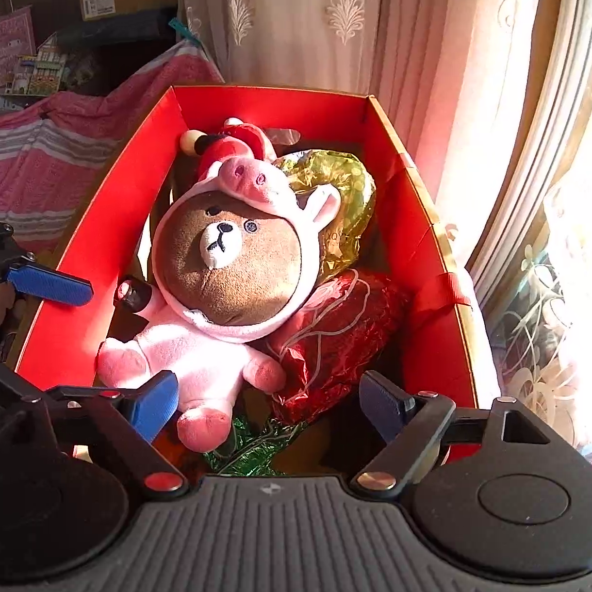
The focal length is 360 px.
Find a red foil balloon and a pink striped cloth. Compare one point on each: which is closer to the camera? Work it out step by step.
Red foil balloon: at (324, 348), depth ~ 24.9 cm
Pink striped cloth: at (22, 168), depth ~ 65.3 cm
Depths: 24.9 < 65.3
Closer: red foil balloon
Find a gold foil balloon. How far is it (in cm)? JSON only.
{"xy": [310, 168], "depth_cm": 31.9}
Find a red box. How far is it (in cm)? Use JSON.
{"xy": [60, 346], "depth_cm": 20.2}
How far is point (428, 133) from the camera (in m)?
0.56
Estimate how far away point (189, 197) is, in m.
0.28
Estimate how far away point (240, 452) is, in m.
0.25
